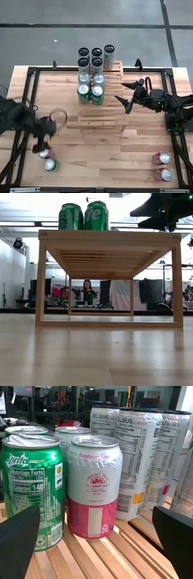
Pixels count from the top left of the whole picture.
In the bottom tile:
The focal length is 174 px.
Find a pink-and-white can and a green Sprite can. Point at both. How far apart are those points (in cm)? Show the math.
Pink-and-white can: pixel (93, 485), depth ≈ 18.4 cm
Green Sprite can: pixel (32, 490), depth ≈ 16.0 cm
Offset across the image ≈ 5.8 cm
Depth offset = 18.4 − 16.0 = 2.4 cm
Straight-line distance = √(offset across the image² + depth offset²) = √(5.8² + 2.4²) = 6.3 cm
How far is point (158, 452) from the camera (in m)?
0.248
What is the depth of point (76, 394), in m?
3.238
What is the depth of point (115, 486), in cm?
19.4
